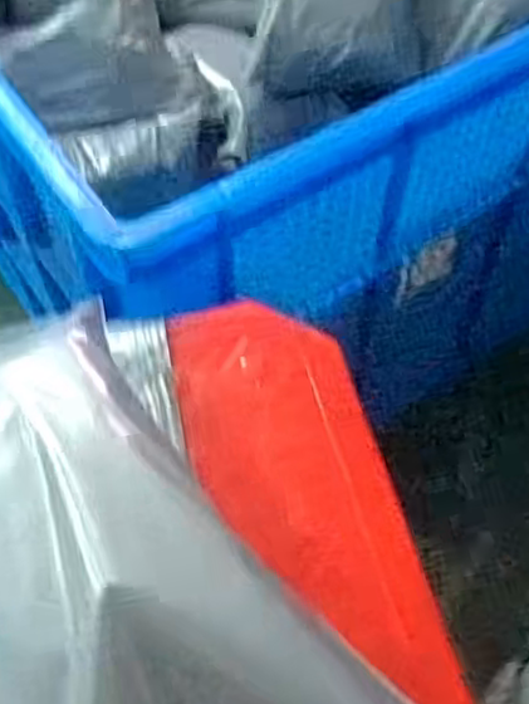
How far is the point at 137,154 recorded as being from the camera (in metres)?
0.67

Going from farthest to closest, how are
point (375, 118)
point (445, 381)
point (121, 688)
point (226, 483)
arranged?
point (445, 381), point (375, 118), point (226, 483), point (121, 688)

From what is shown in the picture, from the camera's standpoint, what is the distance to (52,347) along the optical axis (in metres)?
0.40

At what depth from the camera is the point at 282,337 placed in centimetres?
49.2

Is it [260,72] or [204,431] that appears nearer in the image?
[204,431]

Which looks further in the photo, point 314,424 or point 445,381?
point 445,381

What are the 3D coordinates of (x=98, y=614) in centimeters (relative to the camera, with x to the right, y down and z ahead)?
(-6.1, 9.5, 32.4)

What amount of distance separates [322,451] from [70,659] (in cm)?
17.8

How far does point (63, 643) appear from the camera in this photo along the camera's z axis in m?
0.32

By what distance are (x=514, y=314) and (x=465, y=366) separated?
0.08 m

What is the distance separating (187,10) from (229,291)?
0.36 meters

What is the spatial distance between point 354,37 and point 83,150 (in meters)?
0.24

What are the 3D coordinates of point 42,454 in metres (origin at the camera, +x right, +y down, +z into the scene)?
(-0.092, 0.042, 0.360)

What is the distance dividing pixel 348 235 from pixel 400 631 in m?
0.35

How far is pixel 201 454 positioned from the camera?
17.85 inches

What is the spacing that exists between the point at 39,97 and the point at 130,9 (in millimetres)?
108

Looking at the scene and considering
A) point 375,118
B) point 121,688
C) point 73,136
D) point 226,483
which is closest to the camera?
point 121,688

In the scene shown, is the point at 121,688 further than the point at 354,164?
No

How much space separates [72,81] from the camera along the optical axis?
69.3cm

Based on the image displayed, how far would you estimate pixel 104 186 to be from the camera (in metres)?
0.67

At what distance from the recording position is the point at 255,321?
0.50 meters

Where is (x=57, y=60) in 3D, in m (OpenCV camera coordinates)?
(-0.170, -0.238, 0.692)

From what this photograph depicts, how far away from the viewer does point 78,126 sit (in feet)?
2.30
